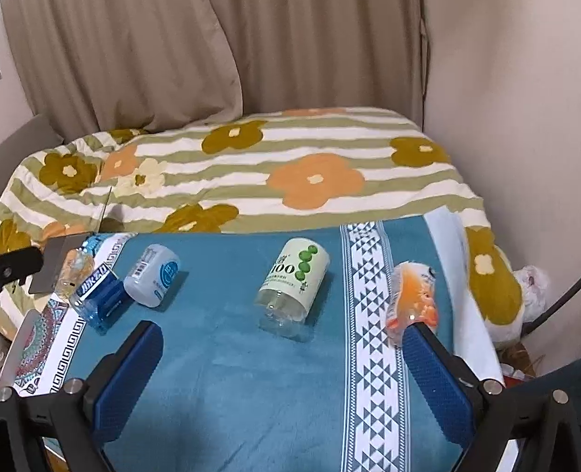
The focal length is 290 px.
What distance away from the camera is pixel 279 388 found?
0.283 m

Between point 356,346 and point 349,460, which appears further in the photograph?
point 356,346

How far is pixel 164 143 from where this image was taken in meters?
1.159

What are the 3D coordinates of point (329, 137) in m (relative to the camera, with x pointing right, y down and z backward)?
(0.149, -0.371, -1.034)

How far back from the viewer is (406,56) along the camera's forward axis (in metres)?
1.145

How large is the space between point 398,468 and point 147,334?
0.901ft

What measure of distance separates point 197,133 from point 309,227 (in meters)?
0.777

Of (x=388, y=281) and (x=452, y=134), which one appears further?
(x=452, y=134)

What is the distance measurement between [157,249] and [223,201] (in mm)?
480

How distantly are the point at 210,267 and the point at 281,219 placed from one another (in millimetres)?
367

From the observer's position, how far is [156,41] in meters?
1.039

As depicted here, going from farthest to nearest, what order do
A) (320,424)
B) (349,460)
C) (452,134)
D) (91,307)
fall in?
1. (452,134)
2. (91,307)
3. (320,424)
4. (349,460)

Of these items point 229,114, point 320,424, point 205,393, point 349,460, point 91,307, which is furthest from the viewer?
point 229,114

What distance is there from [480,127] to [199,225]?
100.9 cm

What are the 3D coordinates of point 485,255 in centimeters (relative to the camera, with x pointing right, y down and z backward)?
(40.0, 3.7, -49.1)

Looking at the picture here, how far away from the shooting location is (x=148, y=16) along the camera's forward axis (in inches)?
36.80

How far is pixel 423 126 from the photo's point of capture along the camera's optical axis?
4.263 feet

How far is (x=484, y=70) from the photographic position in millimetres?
691

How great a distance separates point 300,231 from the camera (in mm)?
464

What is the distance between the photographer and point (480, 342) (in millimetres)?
229

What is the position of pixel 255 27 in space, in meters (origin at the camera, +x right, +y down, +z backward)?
(-0.157, -0.983, -1.087)

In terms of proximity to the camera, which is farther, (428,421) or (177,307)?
(177,307)

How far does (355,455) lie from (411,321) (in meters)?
0.151
